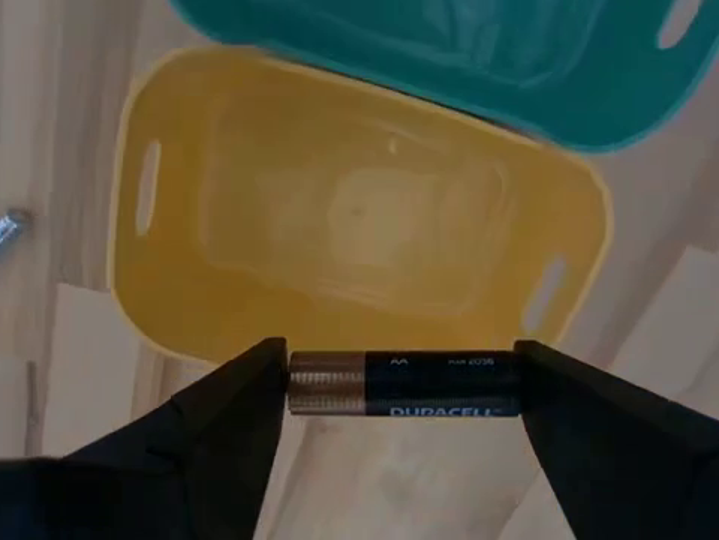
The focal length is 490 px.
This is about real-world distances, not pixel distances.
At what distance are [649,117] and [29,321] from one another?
0.269m

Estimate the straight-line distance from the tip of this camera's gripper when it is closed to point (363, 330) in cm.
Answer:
10.4

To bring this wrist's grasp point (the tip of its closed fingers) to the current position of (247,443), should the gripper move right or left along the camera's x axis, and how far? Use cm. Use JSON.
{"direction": "left", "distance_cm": 2.7}

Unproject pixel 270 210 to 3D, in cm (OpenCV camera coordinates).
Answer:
(-3.8, -2.5, 20.6)

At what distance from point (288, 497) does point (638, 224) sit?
23.5 centimetres

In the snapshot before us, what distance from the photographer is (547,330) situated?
7.13 inches

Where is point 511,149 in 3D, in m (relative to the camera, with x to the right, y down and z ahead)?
(0.061, -0.048, 0.196)

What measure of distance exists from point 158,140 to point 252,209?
5.3 cm

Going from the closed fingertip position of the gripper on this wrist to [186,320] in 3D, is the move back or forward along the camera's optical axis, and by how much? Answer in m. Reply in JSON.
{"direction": "forward", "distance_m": 0.068}

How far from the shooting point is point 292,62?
0.149 m

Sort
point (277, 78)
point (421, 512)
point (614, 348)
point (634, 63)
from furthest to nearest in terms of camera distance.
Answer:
point (421, 512)
point (614, 348)
point (277, 78)
point (634, 63)

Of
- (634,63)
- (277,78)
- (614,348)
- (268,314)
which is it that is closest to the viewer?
(634,63)

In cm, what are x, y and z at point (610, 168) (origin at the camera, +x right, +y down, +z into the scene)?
(10.6, -4.3, 20.5)

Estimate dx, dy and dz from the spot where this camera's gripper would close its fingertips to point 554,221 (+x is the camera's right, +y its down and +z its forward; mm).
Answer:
(65, -39, 74)

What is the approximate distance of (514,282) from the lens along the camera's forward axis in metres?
0.201

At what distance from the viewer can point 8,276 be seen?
8.68 inches

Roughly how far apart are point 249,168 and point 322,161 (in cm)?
3.0

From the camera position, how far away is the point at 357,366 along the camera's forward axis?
0.101 meters

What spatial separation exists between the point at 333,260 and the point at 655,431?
0.161 meters

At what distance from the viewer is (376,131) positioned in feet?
0.635

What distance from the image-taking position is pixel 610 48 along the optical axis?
167 millimetres

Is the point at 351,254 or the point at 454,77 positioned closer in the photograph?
the point at 454,77

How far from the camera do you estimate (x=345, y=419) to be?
25.7 cm

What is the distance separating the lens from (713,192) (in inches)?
8.28

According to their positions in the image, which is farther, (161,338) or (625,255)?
(625,255)

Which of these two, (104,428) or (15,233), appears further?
(104,428)
